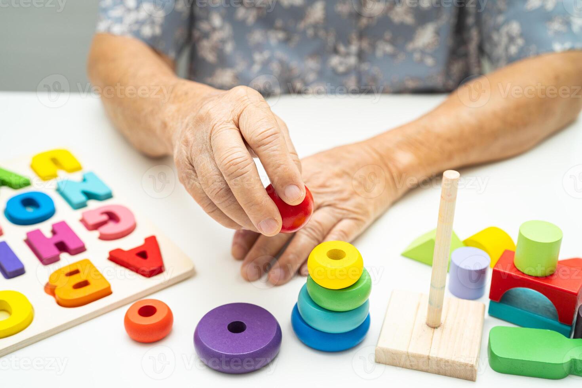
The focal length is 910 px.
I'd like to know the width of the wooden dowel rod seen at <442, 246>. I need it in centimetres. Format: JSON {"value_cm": 1.2}
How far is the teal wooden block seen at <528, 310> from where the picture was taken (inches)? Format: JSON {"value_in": 29.2}
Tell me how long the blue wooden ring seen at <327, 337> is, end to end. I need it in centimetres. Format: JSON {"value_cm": 5.5}
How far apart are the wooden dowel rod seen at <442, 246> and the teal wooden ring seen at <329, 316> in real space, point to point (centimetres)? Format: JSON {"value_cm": 10.2}
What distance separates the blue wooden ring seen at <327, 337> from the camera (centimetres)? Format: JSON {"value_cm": 71.4}
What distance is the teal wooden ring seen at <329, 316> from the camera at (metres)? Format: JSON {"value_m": 0.707}
